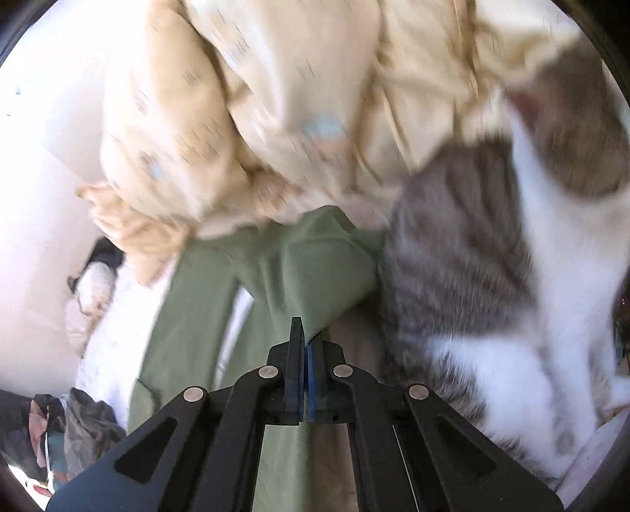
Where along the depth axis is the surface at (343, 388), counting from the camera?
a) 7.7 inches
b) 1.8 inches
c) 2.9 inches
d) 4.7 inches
c) 2.9 inches
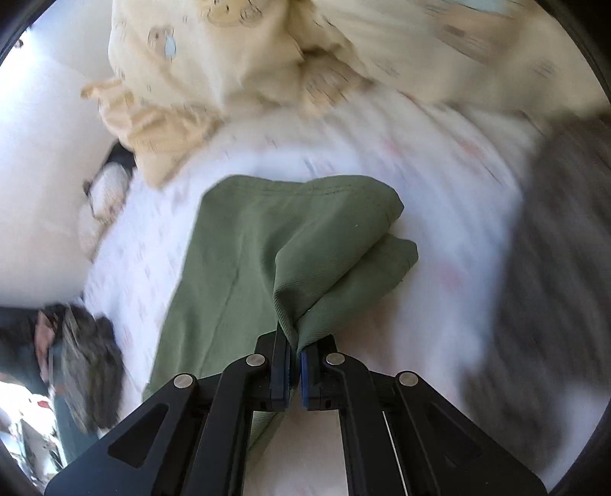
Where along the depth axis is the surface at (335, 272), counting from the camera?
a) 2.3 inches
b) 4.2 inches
b) 4.2 inches
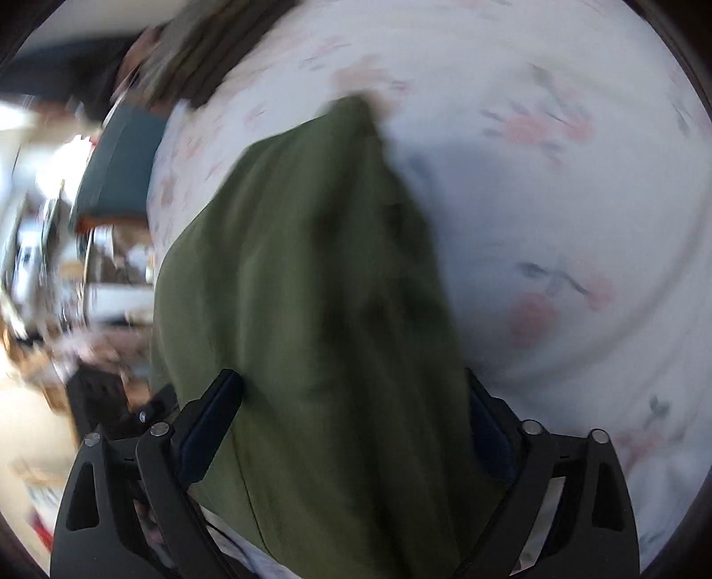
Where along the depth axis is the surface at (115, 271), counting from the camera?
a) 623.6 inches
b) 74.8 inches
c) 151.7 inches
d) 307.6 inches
b) 74.8 inches
